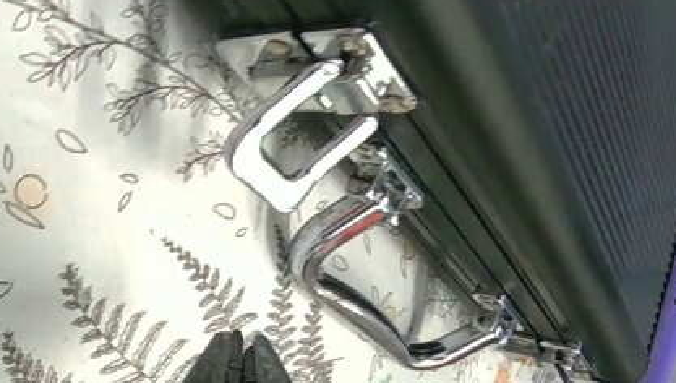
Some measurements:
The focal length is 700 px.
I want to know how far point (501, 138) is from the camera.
173 mm
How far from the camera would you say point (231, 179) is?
188 mm
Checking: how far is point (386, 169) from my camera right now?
188 mm
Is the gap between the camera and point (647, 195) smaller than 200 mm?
No
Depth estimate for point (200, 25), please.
175 mm
